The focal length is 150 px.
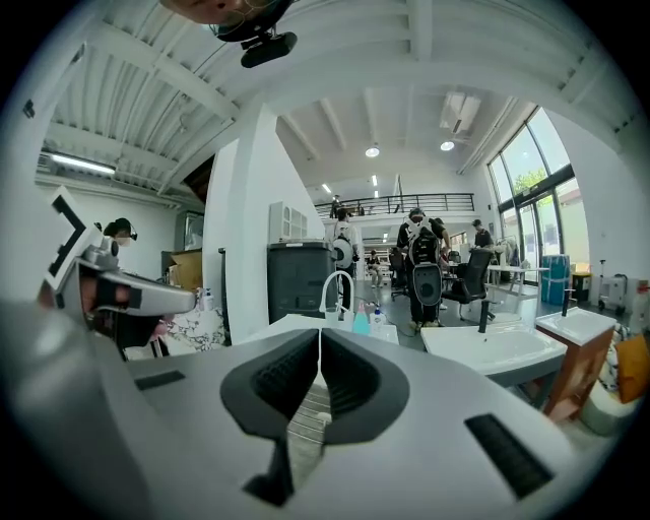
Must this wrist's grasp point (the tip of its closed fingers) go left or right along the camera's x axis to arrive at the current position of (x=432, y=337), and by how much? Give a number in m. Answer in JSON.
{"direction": "right", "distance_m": 0.553}

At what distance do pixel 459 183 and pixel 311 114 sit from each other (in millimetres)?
5989

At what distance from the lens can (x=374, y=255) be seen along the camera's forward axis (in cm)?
462.3

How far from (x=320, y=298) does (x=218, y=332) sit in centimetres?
87.2

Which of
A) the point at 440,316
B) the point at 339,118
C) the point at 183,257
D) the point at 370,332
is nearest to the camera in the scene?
the point at 370,332

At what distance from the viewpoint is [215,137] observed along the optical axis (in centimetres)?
130.3

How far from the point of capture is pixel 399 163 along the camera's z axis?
5.06m

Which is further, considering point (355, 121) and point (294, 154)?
point (294, 154)

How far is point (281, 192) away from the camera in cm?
269.1

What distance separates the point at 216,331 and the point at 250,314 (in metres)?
0.37

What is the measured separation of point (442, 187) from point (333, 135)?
15.043ft

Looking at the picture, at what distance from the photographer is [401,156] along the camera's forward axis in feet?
16.32

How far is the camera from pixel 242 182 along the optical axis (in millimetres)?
976

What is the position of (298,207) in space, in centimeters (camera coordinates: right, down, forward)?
(-57.6, -106.0, 320.9)

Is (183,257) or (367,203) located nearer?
(183,257)

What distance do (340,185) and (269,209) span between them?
4.67 m

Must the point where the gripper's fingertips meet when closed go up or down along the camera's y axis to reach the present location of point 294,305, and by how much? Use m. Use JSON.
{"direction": "down", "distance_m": 0.333}

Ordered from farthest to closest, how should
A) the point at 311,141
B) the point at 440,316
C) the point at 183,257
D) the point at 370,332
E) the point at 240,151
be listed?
the point at 311,141
the point at 440,316
the point at 183,257
the point at 240,151
the point at 370,332

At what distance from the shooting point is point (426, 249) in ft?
5.15

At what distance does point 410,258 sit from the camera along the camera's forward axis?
1.68 metres

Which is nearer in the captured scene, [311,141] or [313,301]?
[313,301]

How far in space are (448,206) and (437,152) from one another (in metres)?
2.23

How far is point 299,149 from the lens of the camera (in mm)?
5283

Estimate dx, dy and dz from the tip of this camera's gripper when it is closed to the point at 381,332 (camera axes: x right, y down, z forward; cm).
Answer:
(30.5, 34.8, 62.5)

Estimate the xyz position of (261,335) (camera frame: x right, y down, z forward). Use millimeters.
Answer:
(-328, 411, 711)

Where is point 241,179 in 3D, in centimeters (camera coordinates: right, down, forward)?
(-61.7, -57.2, 98.2)

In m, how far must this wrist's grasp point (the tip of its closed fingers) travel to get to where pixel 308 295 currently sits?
1.09
